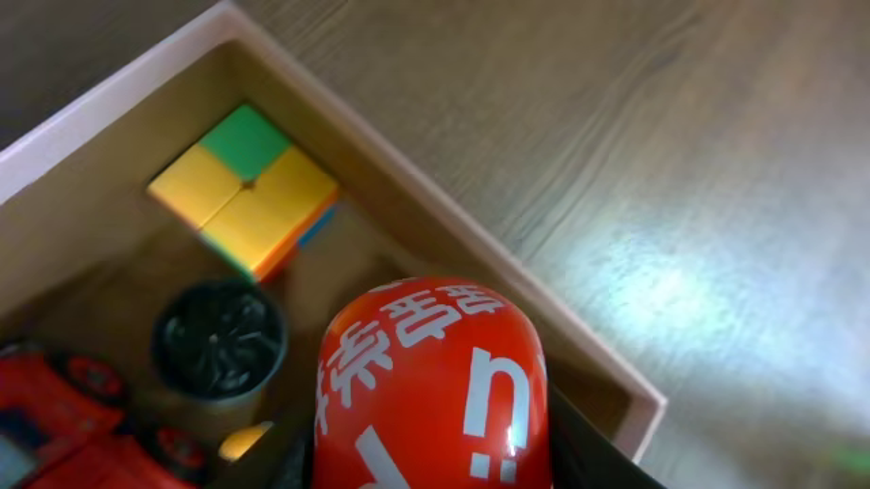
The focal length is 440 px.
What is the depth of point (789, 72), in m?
0.35
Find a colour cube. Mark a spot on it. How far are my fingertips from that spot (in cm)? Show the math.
Where the fingertips would meet: at (431, 401), depth ≈ 9.5 cm
Colour cube: at (246, 188), depth ≈ 17.0 cm
Ahead = object depth − fingertip depth = 17.0 − 9.5 = 7.5 cm
Right of the fingertips ≈ -7.2 cm
Down from the fingertips ≈ -5.6 cm
Distance = √(ahead² + right² + down²) = √(7.5² + (-7.2)² + (-5.6)²) = 11.8 cm
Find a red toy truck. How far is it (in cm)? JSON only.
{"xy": [68, 448], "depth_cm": 13.7}
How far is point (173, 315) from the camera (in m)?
0.18
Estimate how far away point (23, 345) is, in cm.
16.3
